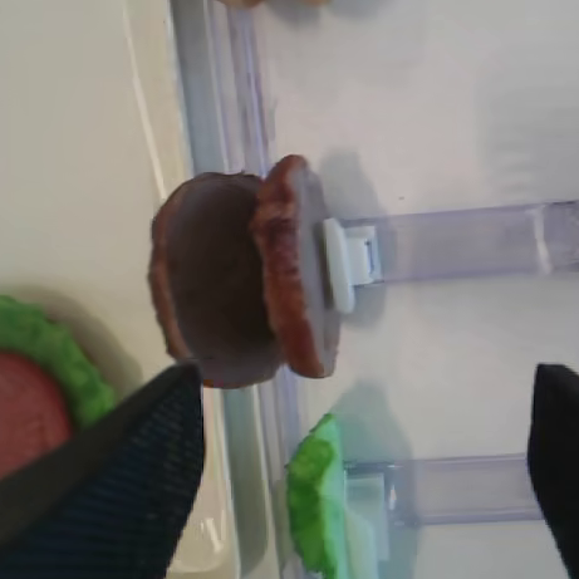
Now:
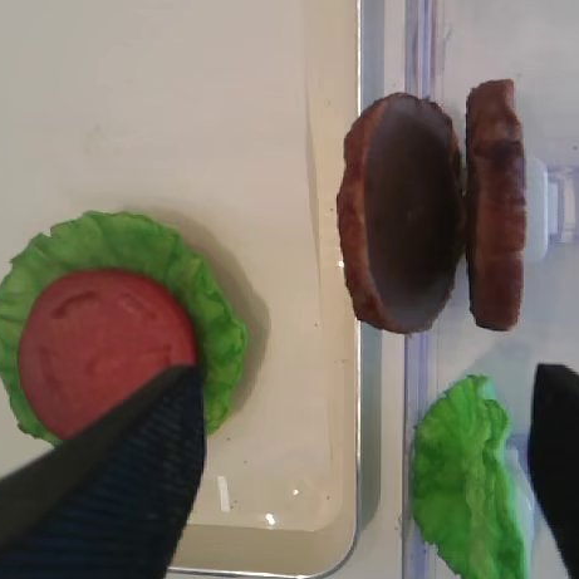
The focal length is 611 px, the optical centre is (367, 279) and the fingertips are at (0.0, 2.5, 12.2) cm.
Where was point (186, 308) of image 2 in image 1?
[56, 378]
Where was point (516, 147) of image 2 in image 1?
[286, 225]
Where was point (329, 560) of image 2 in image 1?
out of view
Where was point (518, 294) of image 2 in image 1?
[312, 348]
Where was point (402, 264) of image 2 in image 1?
[225, 327]
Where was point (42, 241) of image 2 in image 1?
out of view
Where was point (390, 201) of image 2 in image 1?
[202, 273]
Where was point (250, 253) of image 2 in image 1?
[117, 319]
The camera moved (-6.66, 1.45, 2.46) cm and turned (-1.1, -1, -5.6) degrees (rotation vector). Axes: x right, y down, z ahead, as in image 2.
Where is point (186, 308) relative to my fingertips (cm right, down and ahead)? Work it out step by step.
In image 1: (56, 378)
Lens distortion: small
With the camera's turn undone = (56, 378) rotated by (1.1, 1, 5.6) degrees = (63, 335)
Disparity in x = 63 - 186 = -123 px
Pixels from centre = 63 - 367 = -304 px
Depth = (focal length × move right - pixels from centre × move ahead) / disparity = (611 × (-6.66) - (-304) × 2.46) / (-123) = (-4069.26 - (-747.84)) / (-123) = -3321.42 / (-123) = 27.0 cm
Right of the camera = (x - centre x) × depth / focal length = (186 - 367) × 27.0 / 611 = -8.0 cm
Down from the camera = (y - centre y) × depth / focal length = (308 - 279) × 27.0 / 611 = 1.3 cm
From the fingertips = (right, down, depth) - fingertips = (-8.0, 1.3, 27.0) - (0.0, 2.5, 12.2) = (-8.0, -1.2, 14.8) cm
Between the fingers? no
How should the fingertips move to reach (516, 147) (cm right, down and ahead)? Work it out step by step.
In image 1: (286, 225)
Lens distortion: small
With the camera's turn undone = (286, 225) rotated by (1.1, 1, 5.6) degrees = (303, 206)
Disparity in x = 303 - 516 = -213 px
Pixels from centre = 303 - 367 = -64 px
Depth = (focal length × move right - pixels from centre × move ahead) / disparity = (611 × (-6.66) - (-64) × 2.46) / (-213) = (-4069.26 - (-157.44)) / (-213) = -3911.82 / (-213) = 18.4 cm
Right of the camera = (x - centre x) × depth / focal length = (516 - 367) × 18.4 / 611 = 4.5 cm
Down from the camera = (y - centre y) × depth / focal length = (147 - 279) × 18.4 / 611 = -4.0 cm
From the fingertips = (right, down, depth) - fingertips = (4.5, -4.0, 18.4) - (0.0, 2.5, 12.2) = (4.5, -6.5, 6.2) cm
Between the fingers? no
